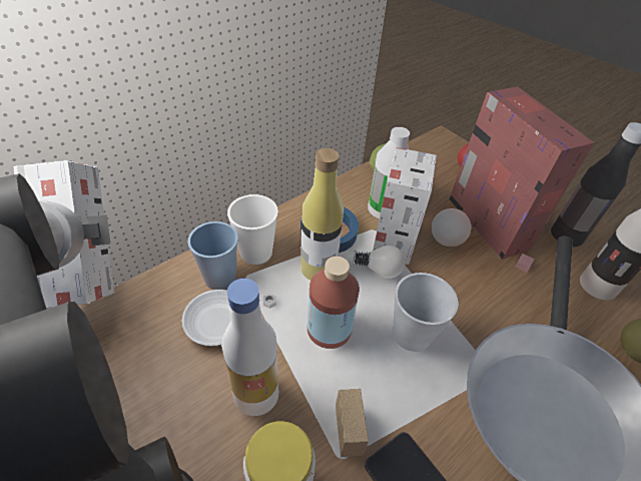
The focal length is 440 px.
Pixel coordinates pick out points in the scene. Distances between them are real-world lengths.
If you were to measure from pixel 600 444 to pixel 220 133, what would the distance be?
0.85 metres

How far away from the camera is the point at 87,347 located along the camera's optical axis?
22.4cm

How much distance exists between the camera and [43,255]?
355mm

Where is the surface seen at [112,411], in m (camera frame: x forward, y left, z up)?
(0.229, 0.107, -0.088)

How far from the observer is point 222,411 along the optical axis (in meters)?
0.57

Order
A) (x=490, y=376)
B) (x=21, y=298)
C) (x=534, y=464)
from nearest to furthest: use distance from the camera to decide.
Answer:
1. (x=21, y=298)
2. (x=534, y=464)
3. (x=490, y=376)

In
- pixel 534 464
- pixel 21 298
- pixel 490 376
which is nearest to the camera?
pixel 21 298

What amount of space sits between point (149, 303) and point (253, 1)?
574 millimetres

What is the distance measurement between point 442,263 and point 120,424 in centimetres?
61.9

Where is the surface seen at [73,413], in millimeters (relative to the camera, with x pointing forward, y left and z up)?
(184, 102, -72)

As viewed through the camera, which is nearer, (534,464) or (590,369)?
(534,464)

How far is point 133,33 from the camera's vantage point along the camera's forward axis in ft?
2.37

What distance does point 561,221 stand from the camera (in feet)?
2.62

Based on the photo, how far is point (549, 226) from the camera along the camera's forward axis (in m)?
0.84

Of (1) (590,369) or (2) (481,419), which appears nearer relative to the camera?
(2) (481,419)

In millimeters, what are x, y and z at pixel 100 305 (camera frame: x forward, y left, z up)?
(674, 333, -98)

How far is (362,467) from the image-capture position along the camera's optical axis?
53.9cm

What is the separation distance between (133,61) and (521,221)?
27.30 inches

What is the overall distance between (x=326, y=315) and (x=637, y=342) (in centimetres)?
44.2

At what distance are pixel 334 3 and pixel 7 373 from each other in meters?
0.96

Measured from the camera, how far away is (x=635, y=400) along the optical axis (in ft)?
1.91

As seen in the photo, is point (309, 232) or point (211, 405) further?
point (309, 232)

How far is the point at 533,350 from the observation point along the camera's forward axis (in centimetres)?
64.7
